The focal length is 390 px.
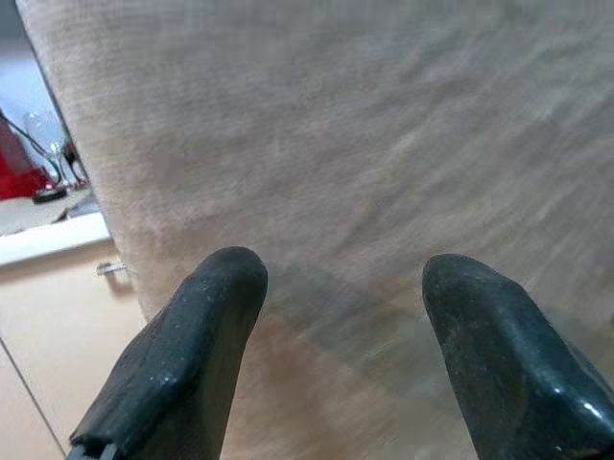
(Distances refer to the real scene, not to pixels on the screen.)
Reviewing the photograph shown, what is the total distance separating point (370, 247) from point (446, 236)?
29 mm

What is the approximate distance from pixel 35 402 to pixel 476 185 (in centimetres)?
88.6

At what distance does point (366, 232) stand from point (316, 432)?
78 mm

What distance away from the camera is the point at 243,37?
10.3 cm

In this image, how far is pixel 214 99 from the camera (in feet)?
0.347

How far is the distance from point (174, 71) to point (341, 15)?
0.049 meters

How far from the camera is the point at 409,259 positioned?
5.30 inches

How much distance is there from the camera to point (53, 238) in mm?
616

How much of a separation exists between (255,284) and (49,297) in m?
0.713

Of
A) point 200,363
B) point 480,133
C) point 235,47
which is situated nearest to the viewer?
point 200,363

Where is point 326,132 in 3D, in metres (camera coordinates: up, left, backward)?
(0.030, -0.006, -0.116)

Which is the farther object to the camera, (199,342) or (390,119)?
(390,119)

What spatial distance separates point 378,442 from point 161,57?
6.00 inches

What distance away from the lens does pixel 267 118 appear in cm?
11.0

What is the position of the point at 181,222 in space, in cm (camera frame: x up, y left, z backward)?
(0.3, 3.6, -11.2)

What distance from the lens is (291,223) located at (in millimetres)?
121

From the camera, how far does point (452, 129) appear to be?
13.1 cm

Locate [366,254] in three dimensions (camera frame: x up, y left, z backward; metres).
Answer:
(-0.008, -0.020, -0.132)

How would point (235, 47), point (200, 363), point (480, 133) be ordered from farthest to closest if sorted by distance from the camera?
point (480, 133) > point (235, 47) > point (200, 363)

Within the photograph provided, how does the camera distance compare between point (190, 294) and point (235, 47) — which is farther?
point (235, 47)

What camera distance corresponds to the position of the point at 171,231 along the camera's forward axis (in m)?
0.112

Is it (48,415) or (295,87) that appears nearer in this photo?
(295,87)

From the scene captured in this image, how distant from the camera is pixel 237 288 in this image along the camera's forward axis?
0.264ft
